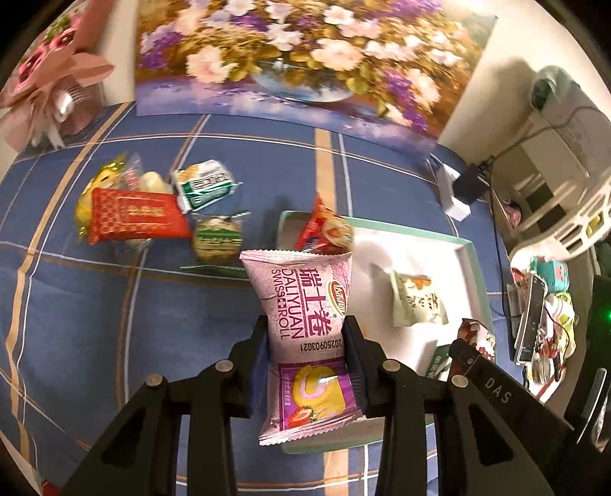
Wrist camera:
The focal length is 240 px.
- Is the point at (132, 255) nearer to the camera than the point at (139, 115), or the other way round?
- The point at (132, 255)
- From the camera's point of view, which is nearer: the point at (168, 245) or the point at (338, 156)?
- The point at (168, 245)
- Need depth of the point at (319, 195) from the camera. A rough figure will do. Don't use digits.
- Thirty centimetres
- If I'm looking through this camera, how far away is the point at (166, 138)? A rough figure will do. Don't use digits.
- Twenty-nine centimetres
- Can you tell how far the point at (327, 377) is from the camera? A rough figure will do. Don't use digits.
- Ten centimetres
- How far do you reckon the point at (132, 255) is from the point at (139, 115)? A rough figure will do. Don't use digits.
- Thirty-two centimetres
